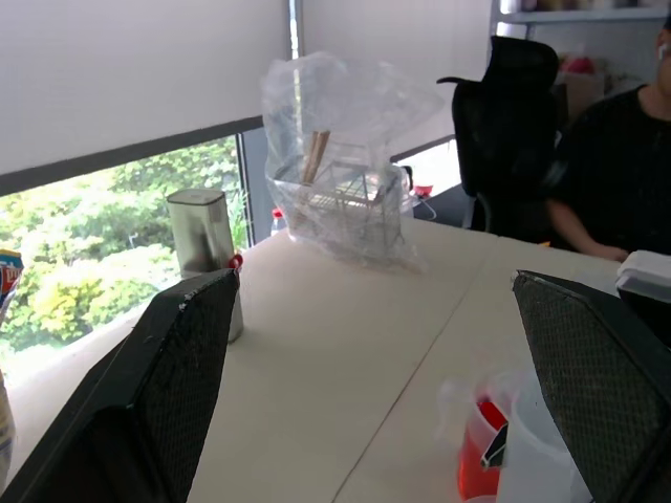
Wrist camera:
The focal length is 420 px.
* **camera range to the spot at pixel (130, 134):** 751 millimetres
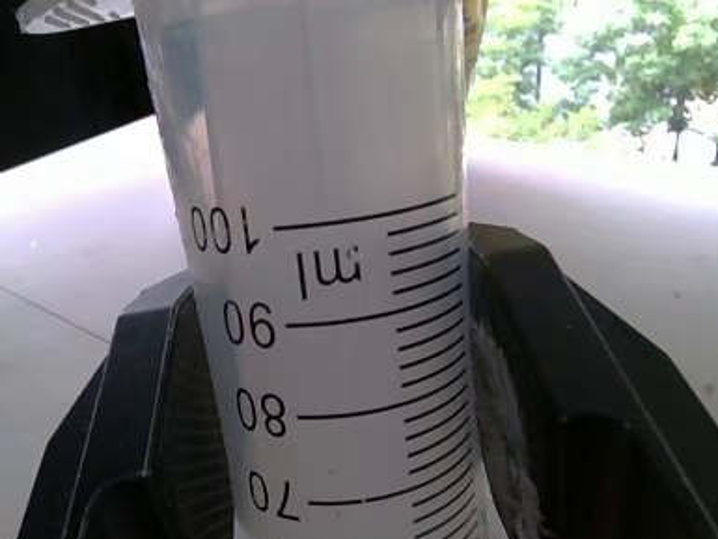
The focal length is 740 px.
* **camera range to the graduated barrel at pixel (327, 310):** 77 millimetres
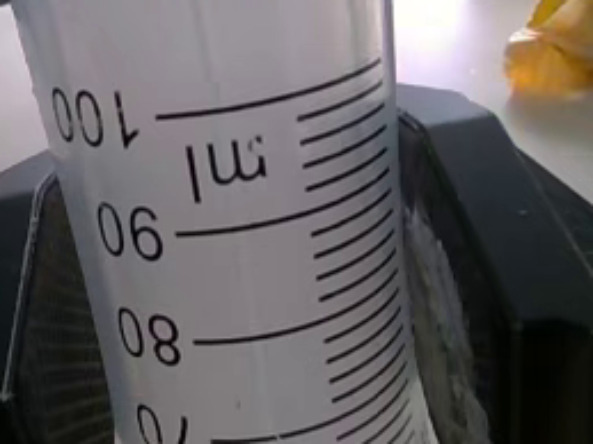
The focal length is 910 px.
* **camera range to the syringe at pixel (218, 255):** 77 millimetres
